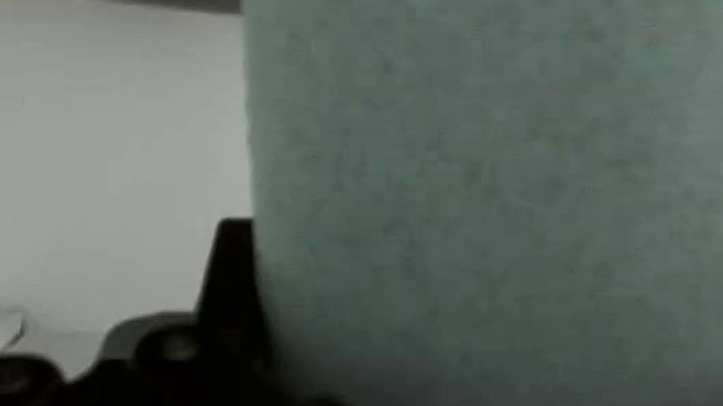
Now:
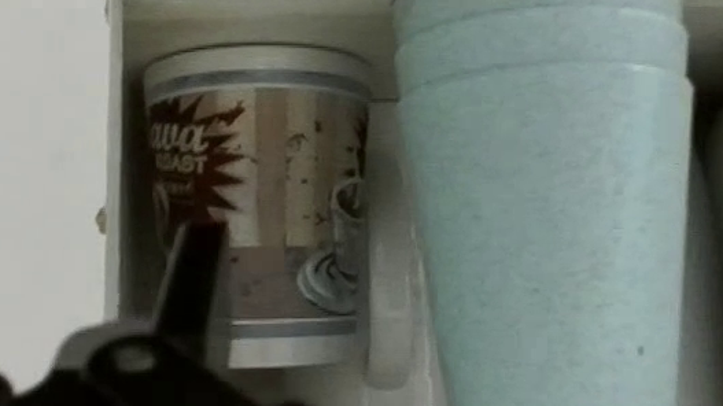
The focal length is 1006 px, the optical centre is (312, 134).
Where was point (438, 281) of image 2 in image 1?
out of view
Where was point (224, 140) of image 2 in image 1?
out of view
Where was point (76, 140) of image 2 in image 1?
out of view
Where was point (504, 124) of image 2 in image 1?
out of view
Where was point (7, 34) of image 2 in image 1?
out of view
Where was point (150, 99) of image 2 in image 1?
out of view
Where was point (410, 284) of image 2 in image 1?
out of view
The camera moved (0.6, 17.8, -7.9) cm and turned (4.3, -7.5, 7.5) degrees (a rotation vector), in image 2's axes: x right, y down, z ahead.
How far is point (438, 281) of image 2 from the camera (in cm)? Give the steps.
Match in image 1: out of view, so can't triangulate
Estimated depth ≈ 28.8 cm
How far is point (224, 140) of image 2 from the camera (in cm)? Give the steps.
Match in image 1: out of view, so can't triangulate
Estimated depth ≈ 35.3 cm
